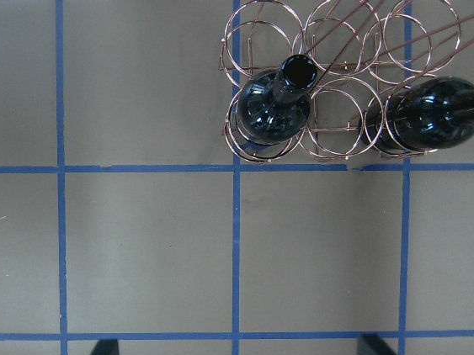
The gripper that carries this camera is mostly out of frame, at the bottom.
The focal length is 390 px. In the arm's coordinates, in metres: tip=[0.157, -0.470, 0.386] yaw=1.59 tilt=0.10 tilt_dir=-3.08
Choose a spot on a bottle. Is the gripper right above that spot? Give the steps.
Bottle: pixel (273, 109)
Going straight down, the gripper lands at: (217, 243)
Offset right in the picture ~ 0.050 m
Offset up in the picture ~ 0.143 m
Picture right, in the arm's axes = (cos(yaw), sin(yaw)) = (cos(1.59), sin(1.59)) = (-0.019, 1.000)
Picture up, in the arm's axes = (-sin(yaw), cos(yaw)) = (-1.000, -0.019)
Move = offset right * picture right + offset up * picture up = 0.050 * (-0.019, 1.000) + 0.143 * (-1.000, -0.019) = (-0.144, 0.047) m
Goal = tip + move = (0.157, -0.470) + (-0.144, 0.047) = (0.013, -0.423) m
Length of the move = sqrt((-0.144)**2 + 0.047**2) = 0.151 m
Lined up (within 0.02 m)? 0.151 >= 0.02, so no
